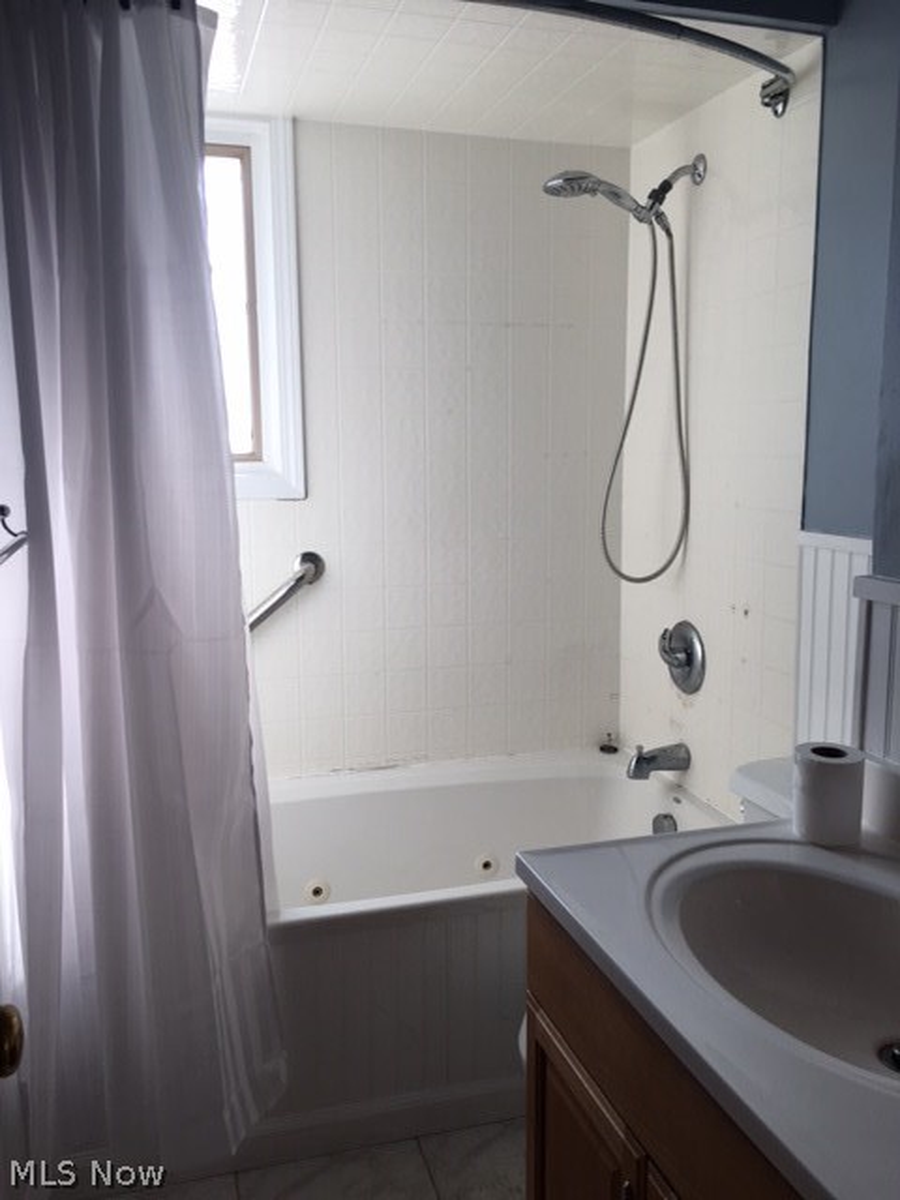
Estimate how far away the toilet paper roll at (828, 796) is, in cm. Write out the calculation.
Edges: (829, 743), (828, 847)
True size ≈ 13.2 cm
Apparent size = √((829 − 828)² + (847 − 743)²) = 104 px
Focal length ≈ 1010 px
Depth = focal length × true size ÷ apparent size = 1010 × 13.2 ÷ 104 = 128.2 cm
